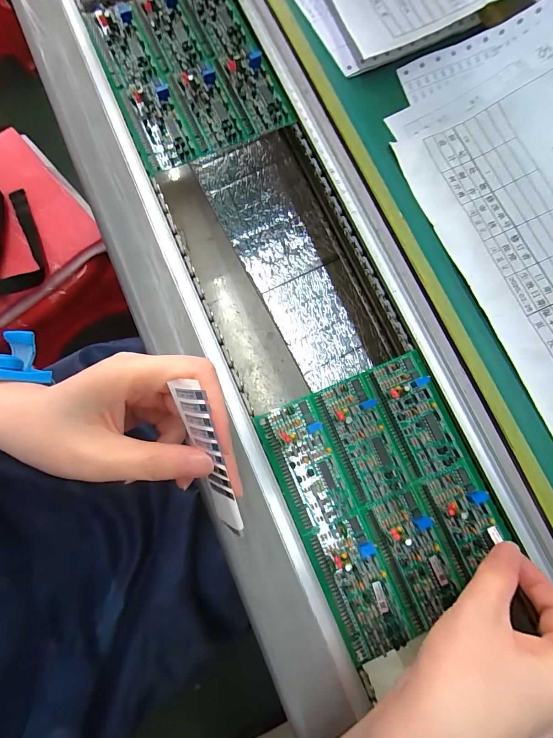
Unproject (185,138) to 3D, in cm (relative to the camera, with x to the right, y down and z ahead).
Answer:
(-7.2, -18.2, 27.5)

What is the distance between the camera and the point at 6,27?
1014mm

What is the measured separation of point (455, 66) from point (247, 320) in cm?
27.2

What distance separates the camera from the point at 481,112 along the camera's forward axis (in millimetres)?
270

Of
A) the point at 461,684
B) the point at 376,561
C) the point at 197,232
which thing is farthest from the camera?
the point at 197,232

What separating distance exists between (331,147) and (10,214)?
1.790ft

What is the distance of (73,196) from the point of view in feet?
1.873

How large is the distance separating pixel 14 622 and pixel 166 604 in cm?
13.2

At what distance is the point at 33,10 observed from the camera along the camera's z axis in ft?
0.957

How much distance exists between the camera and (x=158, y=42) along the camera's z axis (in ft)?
0.969

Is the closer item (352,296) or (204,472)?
(204,472)

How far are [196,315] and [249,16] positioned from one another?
28.0cm

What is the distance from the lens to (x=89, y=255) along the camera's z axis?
1.831 feet

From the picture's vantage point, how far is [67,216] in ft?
1.854

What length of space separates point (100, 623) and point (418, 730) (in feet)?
0.938

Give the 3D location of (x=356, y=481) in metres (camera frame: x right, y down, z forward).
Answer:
(0.055, 0.076, 0.237)

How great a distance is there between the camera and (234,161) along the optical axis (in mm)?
389

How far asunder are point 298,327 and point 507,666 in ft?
0.908

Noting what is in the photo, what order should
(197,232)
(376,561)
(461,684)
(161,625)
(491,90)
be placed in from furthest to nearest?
(197,232) > (161,625) > (491,90) > (376,561) > (461,684)

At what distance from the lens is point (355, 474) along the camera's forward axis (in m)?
0.238

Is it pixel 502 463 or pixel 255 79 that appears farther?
pixel 255 79

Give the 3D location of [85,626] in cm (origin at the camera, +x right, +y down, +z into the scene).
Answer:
(-16.7, 22.5, 30.4)

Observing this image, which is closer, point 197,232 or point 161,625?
point 161,625
